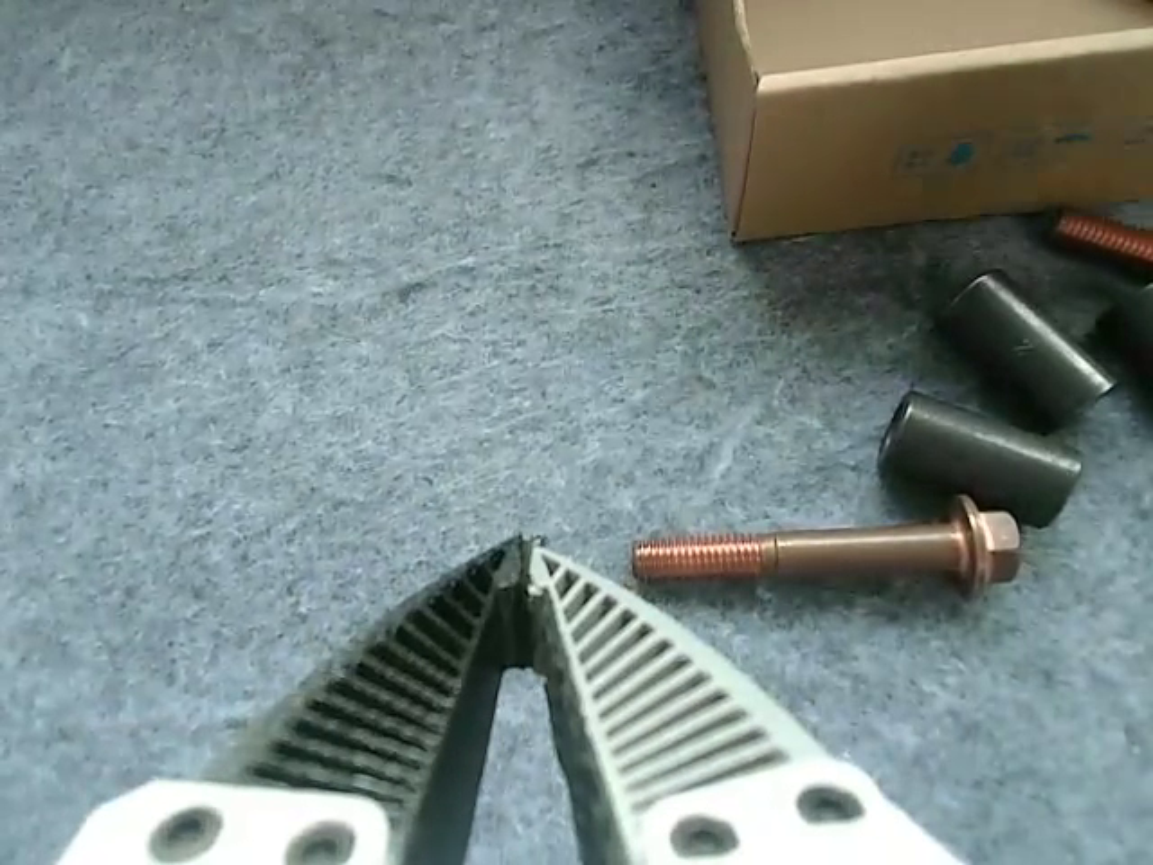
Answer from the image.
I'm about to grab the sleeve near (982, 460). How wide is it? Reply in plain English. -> Approximately 17 millimetres.
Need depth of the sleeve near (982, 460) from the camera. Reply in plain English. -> Roughly 161 millimetres.
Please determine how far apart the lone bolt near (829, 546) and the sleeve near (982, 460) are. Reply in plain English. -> They're about 34 millimetres apart.
